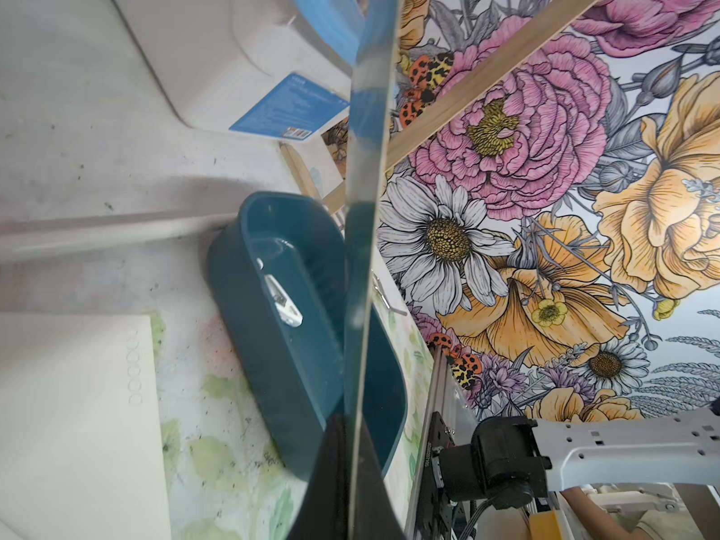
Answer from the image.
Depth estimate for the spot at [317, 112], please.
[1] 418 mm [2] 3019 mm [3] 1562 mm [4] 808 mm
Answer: [1]
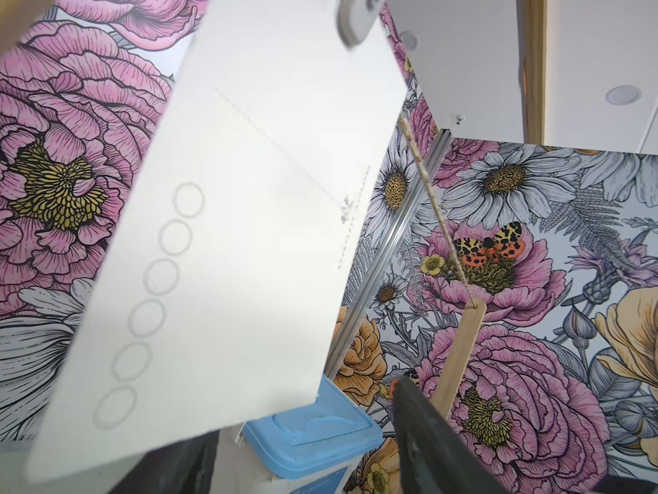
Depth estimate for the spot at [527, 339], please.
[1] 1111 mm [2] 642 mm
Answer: [2]
